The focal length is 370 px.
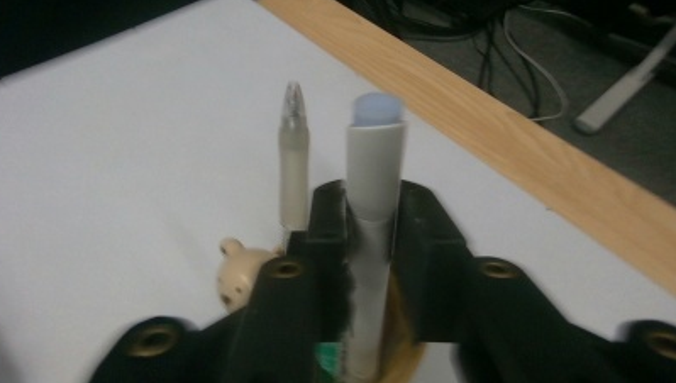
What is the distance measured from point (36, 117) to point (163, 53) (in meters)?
0.121

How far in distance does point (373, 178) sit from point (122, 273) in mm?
211

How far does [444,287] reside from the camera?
0.250ft

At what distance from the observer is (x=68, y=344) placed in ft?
0.672

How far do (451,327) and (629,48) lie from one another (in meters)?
1.862

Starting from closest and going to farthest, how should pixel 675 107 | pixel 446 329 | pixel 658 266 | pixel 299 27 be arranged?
pixel 446 329
pixel 658 266
pixel 299 27
pixel 675 107

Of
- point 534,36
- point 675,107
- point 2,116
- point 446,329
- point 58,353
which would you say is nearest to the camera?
point 446,329

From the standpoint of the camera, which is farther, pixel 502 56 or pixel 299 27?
pixel 502 56

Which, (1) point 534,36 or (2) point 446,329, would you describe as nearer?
(2) point 446,329

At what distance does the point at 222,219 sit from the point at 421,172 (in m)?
0.151

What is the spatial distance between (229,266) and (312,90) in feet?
0.763

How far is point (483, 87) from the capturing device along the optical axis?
1.303 m

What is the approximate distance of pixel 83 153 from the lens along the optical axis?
28.0 centimetres

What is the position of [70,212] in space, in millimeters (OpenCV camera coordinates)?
(-186, 15, 252)

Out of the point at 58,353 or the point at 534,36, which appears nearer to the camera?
the point at 58,353

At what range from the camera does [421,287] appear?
0.253 feet

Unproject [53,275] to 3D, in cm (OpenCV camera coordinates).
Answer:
(-17.8, 5.3, 22.7)

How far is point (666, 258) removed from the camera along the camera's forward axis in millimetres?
274

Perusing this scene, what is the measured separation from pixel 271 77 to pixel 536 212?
0.815 ft

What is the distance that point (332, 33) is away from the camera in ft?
1.351

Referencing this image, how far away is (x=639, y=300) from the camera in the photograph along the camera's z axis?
23.5cm

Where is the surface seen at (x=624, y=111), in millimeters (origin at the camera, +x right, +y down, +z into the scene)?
(970, -273, 1251)

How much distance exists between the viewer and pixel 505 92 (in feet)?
4.236
